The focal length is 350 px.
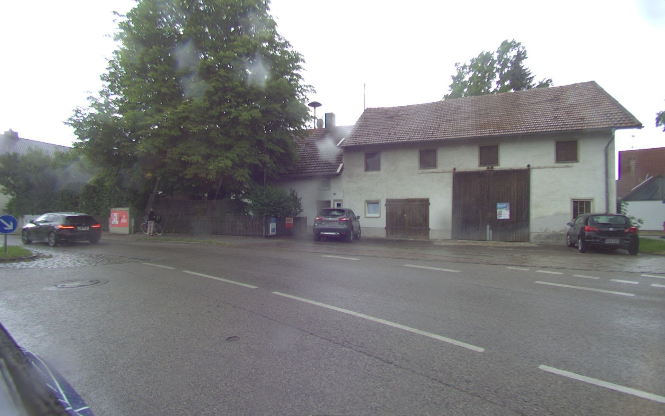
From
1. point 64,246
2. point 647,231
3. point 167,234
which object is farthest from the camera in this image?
point 167,234

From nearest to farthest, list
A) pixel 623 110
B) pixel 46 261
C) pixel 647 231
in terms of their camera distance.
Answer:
pixel 46 261 < pixel 647 231 < pixel 623 110

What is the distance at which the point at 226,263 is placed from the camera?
981 cm

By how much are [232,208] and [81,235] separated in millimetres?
6603

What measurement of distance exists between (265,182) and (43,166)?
55.4 feet

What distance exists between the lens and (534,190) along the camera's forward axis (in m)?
17.0

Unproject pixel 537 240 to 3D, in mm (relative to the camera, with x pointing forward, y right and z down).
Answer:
(16888, 10284, 1599)

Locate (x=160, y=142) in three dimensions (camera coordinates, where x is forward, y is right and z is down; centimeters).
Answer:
(1579, -760, -284)

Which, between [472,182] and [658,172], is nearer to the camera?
[472,182]

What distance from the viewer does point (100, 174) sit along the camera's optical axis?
19052 millimetres

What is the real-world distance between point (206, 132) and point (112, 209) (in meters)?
10.00

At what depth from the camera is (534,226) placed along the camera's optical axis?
55.6ft

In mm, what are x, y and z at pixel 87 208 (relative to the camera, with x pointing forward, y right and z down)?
(23212, -16118, 95)

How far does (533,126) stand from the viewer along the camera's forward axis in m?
16.8

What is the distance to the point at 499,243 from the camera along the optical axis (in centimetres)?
1633

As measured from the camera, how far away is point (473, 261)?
996cm

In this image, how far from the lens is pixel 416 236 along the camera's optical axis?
1911cm

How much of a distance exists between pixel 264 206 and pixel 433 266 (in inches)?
400

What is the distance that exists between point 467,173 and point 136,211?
19.4 meters

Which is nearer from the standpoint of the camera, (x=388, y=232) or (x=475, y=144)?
(x=475, y=144)

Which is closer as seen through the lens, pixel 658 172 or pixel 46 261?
pixel 46 261

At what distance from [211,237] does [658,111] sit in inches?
1459

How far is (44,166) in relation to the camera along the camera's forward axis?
24.2m
